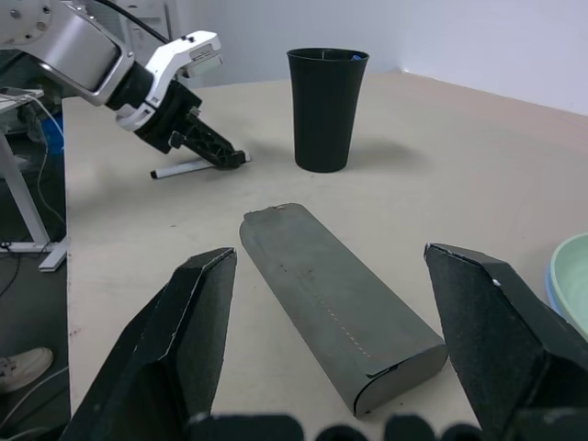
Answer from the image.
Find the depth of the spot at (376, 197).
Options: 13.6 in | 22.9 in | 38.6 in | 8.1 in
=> 13.6 in
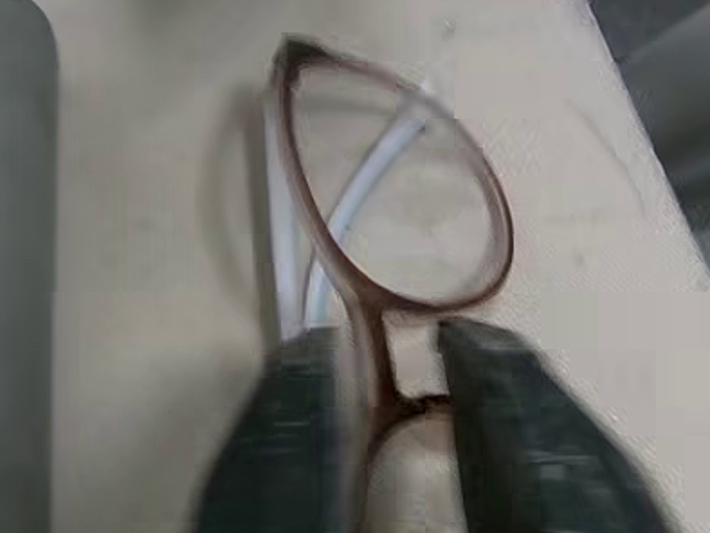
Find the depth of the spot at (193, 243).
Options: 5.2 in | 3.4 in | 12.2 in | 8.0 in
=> 5.2 in
